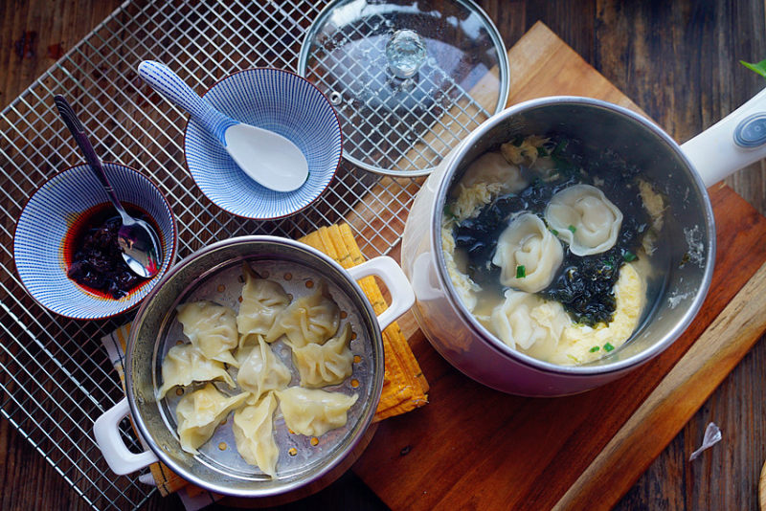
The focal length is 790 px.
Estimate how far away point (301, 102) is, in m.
0.596
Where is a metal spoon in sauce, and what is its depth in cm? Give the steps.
Position in the image: (130, 229)
Edge pixels: (57, 95), (153, 275)
Span in pixels = sqrt((153 - 57)**2 + (275 - 95)**2) = 204 px
Actual span ~ 15.2 cm
Depth = focal length * actual span / span in pixels = 790 * 15.2 / 204 = 58.9 cm
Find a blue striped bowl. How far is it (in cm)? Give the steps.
Position in the image: (56, 228)
Edge pixels: (27, 291), (144, 176)
Span in pixels = sqrt((144 - 27)**2 + (291 - 176)**2) = 164 px
Actual span ~ 12.0 cm
Depth = focal length * actual span / span in pixels = 790 * 12.0 / 164 = 57.8 cm
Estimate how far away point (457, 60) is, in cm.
61.4
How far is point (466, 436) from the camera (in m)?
0.572
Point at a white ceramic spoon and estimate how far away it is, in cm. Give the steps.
Position in the image: (234, 133)
Edge pixels: (140, 64), (303, 183)
Span in pixels = sqrt((303 - 140)**2 + (183 - 64)**2) = 202 px
Actual span ~ 15.2 cm
Depth = focal length * actual span / span in pixels = 790 * 15.2 / 202 = 59.4 cm
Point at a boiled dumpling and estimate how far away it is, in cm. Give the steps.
Position in the image: (258, 434)
Edge pixels: (254, 405), (265, 473)
Span in pixels = sqrt((265 - 254)**2 + (473 - 405)**2) = 69 px
Actual span ~ 4.7 cm
Depth = focal length * actual span / span in pixels = 790 * 4.7 / 69 = 53.8 cm
